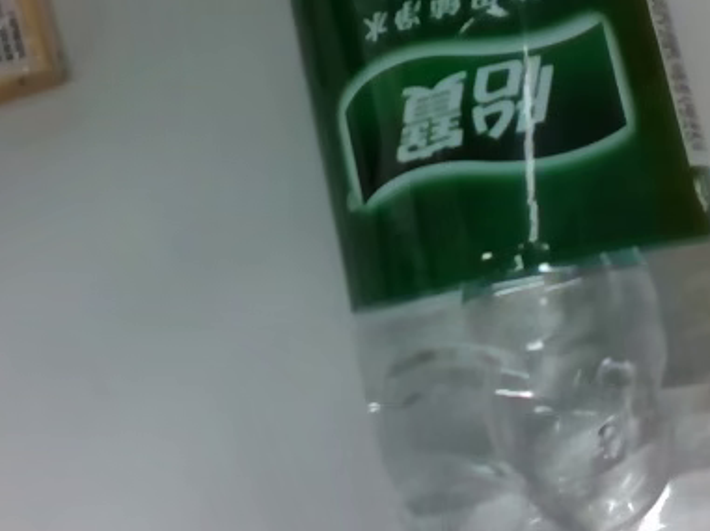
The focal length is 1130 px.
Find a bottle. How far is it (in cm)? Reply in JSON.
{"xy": [563, 369], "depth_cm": 15.2}
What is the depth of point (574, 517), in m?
0.150
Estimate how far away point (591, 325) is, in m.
0.152
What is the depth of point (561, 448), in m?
0.151
